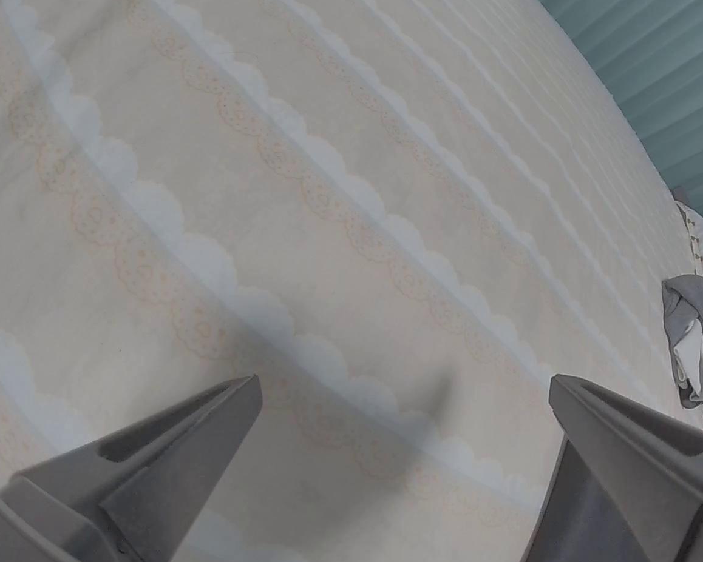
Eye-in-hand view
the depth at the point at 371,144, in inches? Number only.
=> 6.6
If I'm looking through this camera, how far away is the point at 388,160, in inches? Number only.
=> 6.6
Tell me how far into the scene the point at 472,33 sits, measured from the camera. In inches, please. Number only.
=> 10.9
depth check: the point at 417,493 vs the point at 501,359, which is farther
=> point at 501,359
